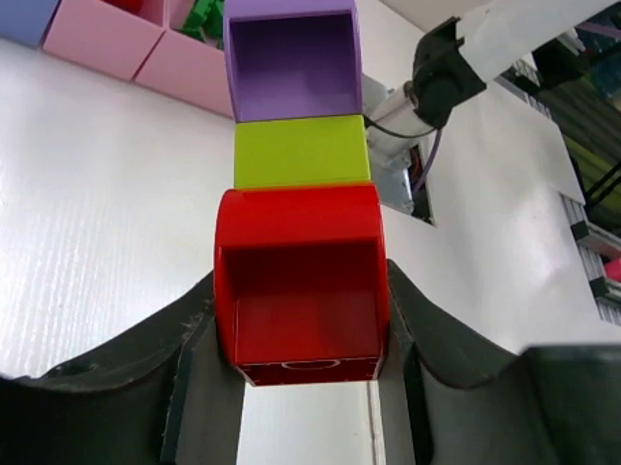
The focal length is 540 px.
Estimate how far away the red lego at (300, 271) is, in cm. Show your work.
True size ~ 4.5 cm
Endpoints: (296, 187), (306, 382)
Apparent size = sqrt((306 - 296)**2 + (382 - 187)**2) = 195 px
Distance from the camera = focal length * true size / apparent size = 540 * 4.5 / 195 = 12.5 cm
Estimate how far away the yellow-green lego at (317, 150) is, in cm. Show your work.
True size ~ 3.1 cm
Endpoints: (235, 155), (365, 148)
Apparent size = sqrt((365 - 235)**2 + (155 - 148)**2) = 130 px
Distance from the camera = focal length * true size / apparent size = 540 * 3.1 / 130 = 12.9 cm
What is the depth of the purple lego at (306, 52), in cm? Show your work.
True size ~ 3.2 cm
Endpoints: (225, 58), (359, 49)
Apparent size = sqrt((359 - 225)**2 + (58 - 49)**2) = 134 px
Distance from the camera = focal length * true size / apparent size = 540 * 3.2 / 134 = 12.9 cm
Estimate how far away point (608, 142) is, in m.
4.099
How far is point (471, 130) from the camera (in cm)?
85.5
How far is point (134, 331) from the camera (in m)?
0.093
